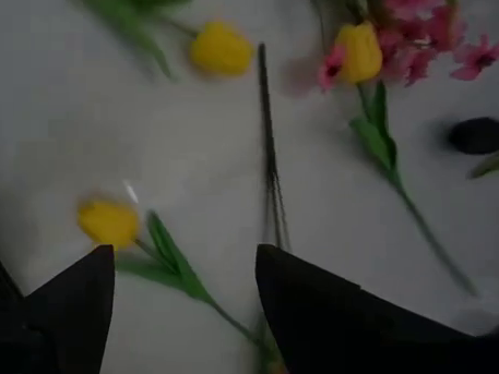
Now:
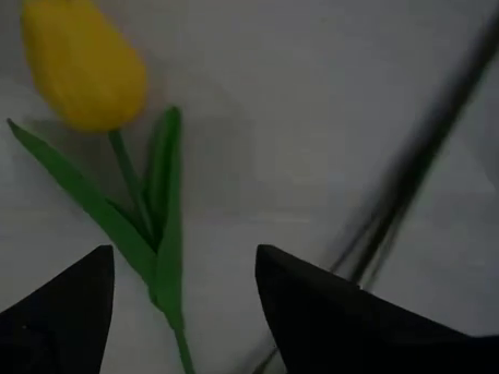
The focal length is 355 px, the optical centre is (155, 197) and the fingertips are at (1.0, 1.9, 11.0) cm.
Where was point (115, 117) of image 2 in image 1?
[132, 236]
